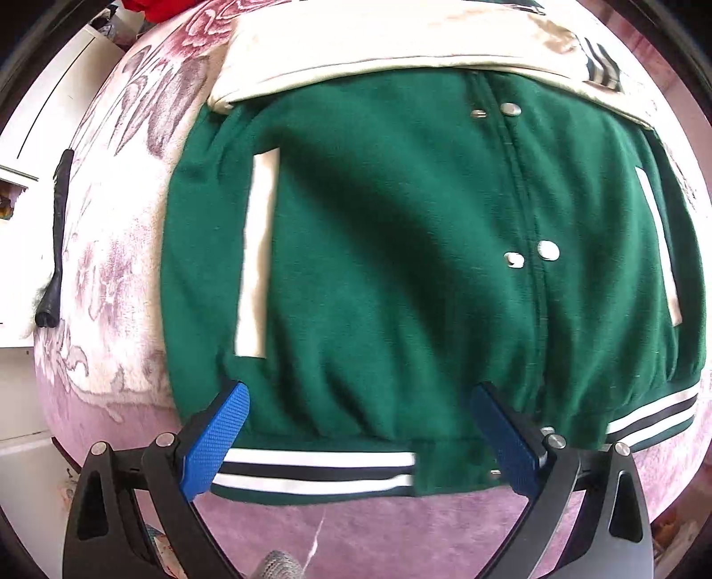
> What's the depth of the spot at pixel (484, 354) in this frame? Give it in centimetres.
about 15.5 cm
> How much distance separates the camera from the spot at pixel (375, 127)? Give it in centimetres.
about 16.4 cm
> The spot at pixel (290, 237) is less than 8 cm from camera, true? Reply YES or NO.
NO
> I need to know if the spot at pixel (519, 281) is closer than 30 cm to the camera. Reply YES or NO.
YES
